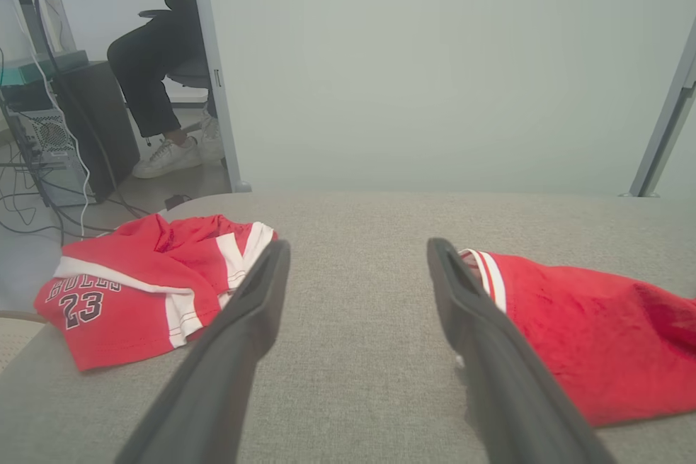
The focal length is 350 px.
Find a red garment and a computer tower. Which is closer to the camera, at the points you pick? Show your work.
Red garment: pixel (649, 353), depth ≈ 23.7 cm
Computer tower: pixel (42, 137), depth ≈ 114.1 cm
Comparison: 23.7 < 114.1
Answer: red garment
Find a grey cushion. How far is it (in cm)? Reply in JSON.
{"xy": [360, 388], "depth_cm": 24.8}
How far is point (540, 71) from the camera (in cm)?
70.7
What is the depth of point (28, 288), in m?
0.91
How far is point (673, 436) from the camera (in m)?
0.22
